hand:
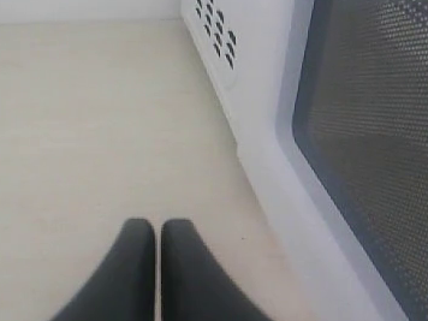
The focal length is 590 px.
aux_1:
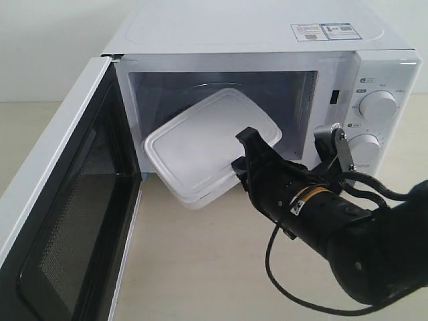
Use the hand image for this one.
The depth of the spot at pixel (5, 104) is 0.507 meters.
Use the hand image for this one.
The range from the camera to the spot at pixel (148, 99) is 0.534 meters.
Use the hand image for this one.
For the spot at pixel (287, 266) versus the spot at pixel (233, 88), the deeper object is the spot at pixel (233, 88).
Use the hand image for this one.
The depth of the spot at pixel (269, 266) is 0.379 meters.
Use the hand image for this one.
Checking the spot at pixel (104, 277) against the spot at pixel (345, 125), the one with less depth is the spot at pixel (104, 277).
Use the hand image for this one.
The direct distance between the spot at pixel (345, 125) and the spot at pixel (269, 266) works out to 0.118 meters.
